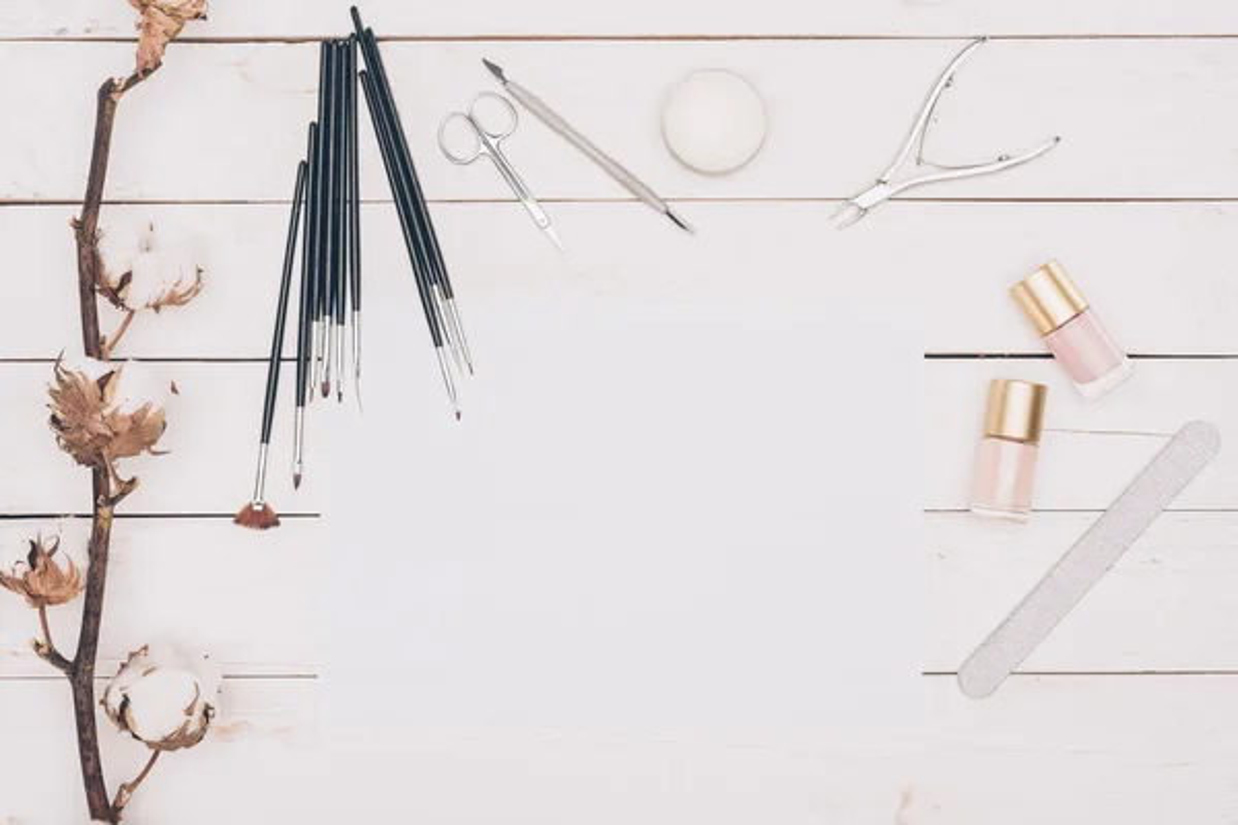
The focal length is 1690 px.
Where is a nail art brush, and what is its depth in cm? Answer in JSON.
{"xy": [355, 217], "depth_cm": 79.0}
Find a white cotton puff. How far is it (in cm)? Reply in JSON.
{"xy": [164, 696], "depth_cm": 77.1}
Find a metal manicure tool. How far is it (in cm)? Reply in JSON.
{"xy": [917, 141], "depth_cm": 80.0}
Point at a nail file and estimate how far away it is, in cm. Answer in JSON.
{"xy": [1090, 557], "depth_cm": 80.5}
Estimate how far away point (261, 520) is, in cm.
79.2
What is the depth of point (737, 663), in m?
0.81
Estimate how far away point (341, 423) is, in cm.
80.5
